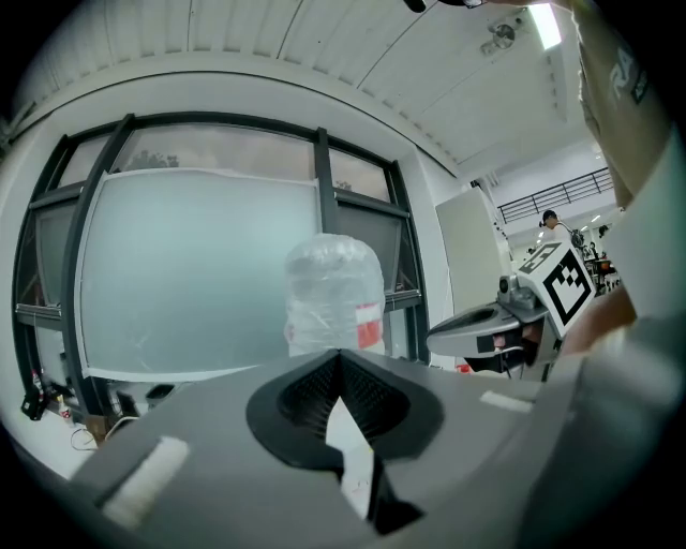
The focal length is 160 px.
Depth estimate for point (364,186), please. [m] 1.39 m
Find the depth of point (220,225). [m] 0.77 m
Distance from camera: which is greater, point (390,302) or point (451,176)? Point (451,176)
